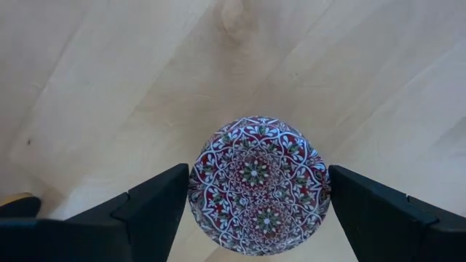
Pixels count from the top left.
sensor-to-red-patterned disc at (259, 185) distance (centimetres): 9.9
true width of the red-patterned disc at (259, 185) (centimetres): 5.9
